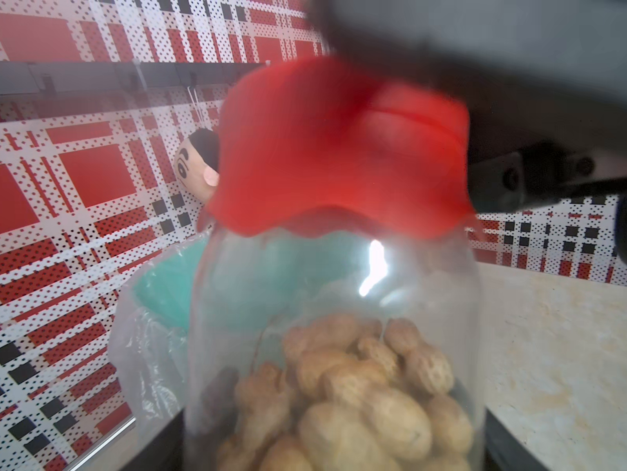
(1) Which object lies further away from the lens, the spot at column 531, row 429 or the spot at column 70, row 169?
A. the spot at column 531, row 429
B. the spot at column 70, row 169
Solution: B. the spot at column 70, row 169
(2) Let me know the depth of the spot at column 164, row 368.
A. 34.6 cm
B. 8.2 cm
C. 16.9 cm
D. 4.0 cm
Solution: C. 16.9 cm
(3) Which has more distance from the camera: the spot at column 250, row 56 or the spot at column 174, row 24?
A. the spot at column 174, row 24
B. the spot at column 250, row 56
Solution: B. the spot at column 250, row 56
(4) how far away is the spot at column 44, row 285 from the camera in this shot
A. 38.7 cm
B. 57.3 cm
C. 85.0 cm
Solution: A. 38.7 cm
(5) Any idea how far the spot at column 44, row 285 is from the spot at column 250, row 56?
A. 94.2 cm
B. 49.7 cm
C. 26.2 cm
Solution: B. 49.7 cm
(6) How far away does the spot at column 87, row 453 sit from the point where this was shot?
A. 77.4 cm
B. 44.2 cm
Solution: B. 44.2 cm
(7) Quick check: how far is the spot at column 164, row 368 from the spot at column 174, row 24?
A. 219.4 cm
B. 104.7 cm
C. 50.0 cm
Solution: C. 50.0 cm
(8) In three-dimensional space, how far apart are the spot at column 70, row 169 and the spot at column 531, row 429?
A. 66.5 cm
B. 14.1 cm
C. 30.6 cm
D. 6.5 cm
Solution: A. 66.5 cm
